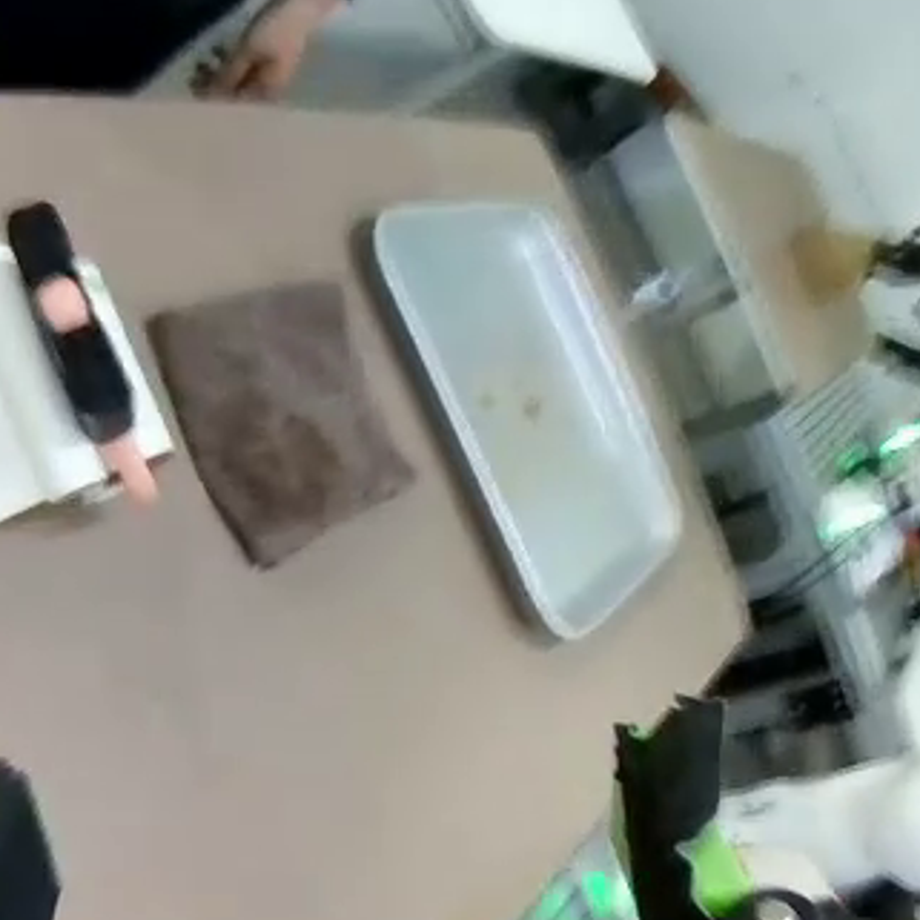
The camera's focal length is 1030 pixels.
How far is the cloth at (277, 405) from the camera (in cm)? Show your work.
Physical span ≈ 15.2 cm
Edge pixels: (235, 300), (328, 528)
Span in the image = √((328 - 235)² + (528 - 300)²) = 246 px
Depth = focal length × physical span / span in the image = 1030 × 15.2 / 246 = 63.6 cm
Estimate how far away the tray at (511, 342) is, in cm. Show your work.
Physical span ≈ 36.9 cm
Edge pixels: (448, 205), (628, 598)
Span in the image = √((628 - 448)² + (598 - 205)²) = 432 px
Depth = focal length × physical span / span in the image = 1030 × 36.9 / 432 = 88.0 cm
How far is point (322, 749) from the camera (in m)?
0.583
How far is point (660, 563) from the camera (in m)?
0.970
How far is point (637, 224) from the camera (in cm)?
386.7
